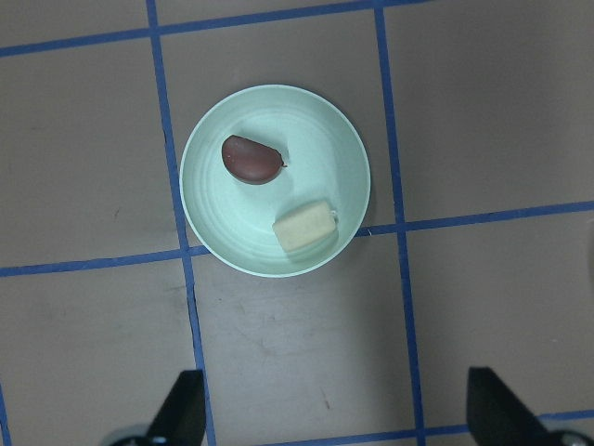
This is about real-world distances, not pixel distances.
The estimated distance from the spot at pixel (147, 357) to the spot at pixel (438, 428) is 0.346 meters.
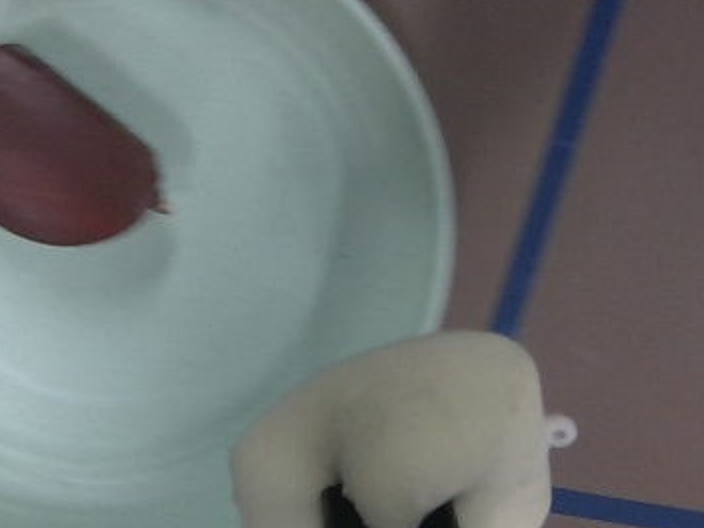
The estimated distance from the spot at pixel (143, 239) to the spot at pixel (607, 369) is 0.157 meters.
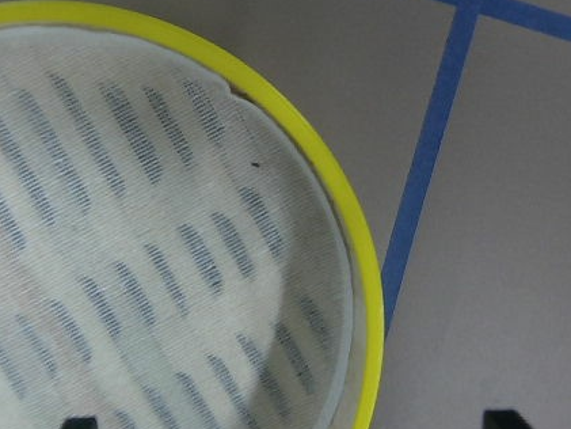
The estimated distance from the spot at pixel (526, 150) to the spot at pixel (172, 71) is 0.153 meters.
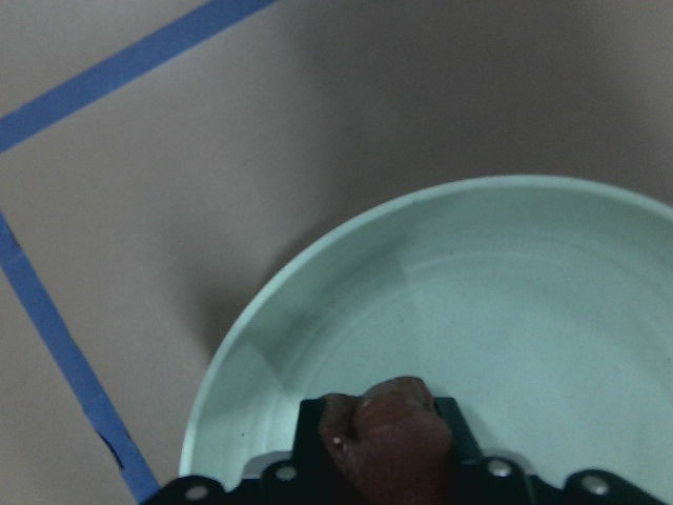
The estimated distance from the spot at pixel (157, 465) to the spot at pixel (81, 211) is 0.092 meters.
